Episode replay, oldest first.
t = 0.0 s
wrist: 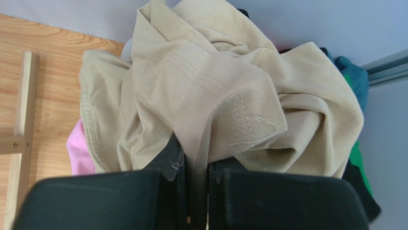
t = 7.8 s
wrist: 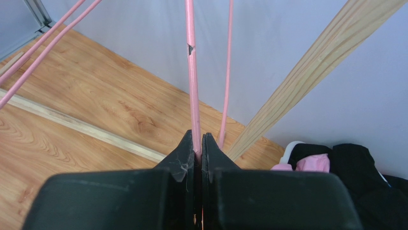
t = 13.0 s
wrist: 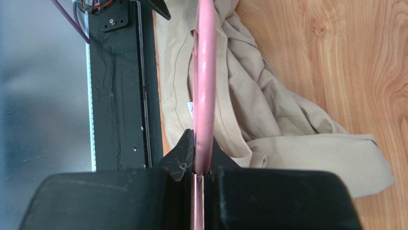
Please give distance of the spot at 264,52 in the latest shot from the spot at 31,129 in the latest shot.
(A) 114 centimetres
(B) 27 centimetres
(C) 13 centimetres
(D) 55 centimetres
D
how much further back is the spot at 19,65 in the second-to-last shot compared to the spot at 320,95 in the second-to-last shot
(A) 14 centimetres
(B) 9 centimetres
A
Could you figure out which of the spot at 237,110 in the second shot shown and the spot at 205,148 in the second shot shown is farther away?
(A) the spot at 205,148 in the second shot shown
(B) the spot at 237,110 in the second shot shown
B
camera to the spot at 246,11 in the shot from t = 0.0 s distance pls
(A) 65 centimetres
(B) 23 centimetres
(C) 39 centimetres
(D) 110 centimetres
B
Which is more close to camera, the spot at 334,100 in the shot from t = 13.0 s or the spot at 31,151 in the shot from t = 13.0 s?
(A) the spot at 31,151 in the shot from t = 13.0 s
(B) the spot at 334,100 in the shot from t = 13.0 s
B
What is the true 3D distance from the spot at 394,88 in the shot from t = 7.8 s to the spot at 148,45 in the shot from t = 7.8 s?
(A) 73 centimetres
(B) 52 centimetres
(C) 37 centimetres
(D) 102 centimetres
B
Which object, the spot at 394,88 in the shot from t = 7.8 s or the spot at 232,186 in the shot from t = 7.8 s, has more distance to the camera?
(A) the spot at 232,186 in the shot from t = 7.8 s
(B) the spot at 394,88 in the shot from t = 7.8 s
B
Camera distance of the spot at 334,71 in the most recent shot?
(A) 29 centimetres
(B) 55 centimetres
A
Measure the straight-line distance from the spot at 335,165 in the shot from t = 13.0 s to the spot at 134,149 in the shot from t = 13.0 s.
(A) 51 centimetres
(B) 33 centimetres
B
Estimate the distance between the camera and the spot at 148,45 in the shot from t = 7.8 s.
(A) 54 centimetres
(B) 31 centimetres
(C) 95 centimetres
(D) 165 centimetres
A
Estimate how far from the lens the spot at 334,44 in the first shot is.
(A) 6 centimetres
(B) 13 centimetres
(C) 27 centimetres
C
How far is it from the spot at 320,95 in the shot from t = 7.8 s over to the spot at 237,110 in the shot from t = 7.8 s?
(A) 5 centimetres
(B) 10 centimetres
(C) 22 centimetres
C
